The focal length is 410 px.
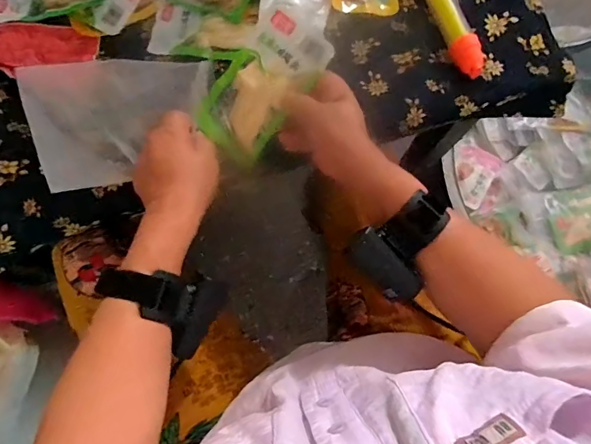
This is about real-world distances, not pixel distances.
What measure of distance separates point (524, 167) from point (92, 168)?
83.8cm

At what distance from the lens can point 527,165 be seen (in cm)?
87.3

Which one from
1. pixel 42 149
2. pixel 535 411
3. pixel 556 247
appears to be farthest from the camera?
pixel 556 247

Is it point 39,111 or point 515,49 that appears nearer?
point 39,111

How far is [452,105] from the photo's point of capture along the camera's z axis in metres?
0.442

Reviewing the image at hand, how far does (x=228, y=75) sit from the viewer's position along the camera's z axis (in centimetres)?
40.0

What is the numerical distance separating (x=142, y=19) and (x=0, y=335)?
42.4 cm

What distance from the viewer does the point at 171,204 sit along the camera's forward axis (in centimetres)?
33.5

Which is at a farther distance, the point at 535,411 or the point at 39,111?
the point at 39,111

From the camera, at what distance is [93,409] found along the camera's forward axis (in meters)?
0.273

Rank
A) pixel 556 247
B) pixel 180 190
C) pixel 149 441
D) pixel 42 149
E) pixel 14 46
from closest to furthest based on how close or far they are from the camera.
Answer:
pixel 149 441 → pixel 180 190 → pixel 42 149 → pixel 14 46 → pixel 556 247

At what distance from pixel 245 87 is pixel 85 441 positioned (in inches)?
12.12

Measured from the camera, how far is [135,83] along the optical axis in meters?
0.408

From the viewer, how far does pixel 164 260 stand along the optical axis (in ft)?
1.054

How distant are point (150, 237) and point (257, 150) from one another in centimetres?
13.1

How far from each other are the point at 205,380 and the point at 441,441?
10.48 inches

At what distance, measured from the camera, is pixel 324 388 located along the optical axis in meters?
0.336

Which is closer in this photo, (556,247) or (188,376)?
(188,376)

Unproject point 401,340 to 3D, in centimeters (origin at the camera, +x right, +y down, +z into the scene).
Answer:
(10.2, 11.3, 40.0)

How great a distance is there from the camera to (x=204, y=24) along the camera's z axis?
449mm

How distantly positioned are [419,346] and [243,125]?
27.0 centimetres

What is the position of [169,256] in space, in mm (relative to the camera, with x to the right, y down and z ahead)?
(-98, 26, 324)

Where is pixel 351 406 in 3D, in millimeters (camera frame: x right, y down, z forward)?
(39, 129, 293)
